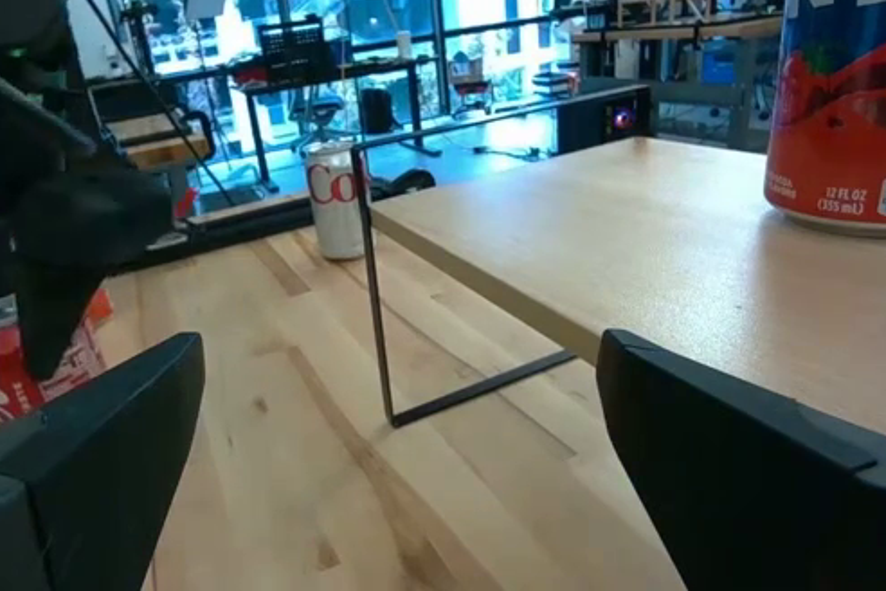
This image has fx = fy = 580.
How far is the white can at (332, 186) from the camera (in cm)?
64.5
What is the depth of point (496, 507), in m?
0.310
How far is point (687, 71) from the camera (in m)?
3.376
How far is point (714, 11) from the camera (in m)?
3.157
